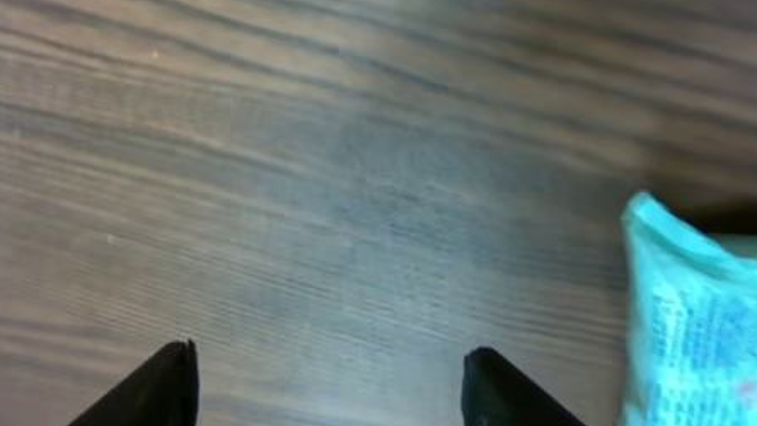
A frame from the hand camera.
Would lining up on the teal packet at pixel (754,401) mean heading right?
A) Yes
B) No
A

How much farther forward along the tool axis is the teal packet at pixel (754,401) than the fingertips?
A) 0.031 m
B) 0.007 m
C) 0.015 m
A

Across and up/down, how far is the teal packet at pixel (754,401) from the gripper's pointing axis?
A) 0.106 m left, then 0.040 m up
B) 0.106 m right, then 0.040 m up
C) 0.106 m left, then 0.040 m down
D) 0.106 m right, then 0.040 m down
D

